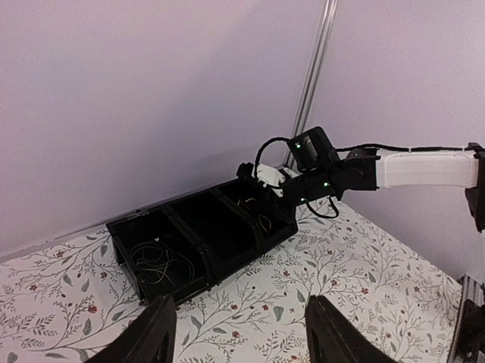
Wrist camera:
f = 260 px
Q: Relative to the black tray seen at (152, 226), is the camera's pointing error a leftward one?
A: No.
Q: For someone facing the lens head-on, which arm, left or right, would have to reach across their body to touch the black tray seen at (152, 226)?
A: Left.
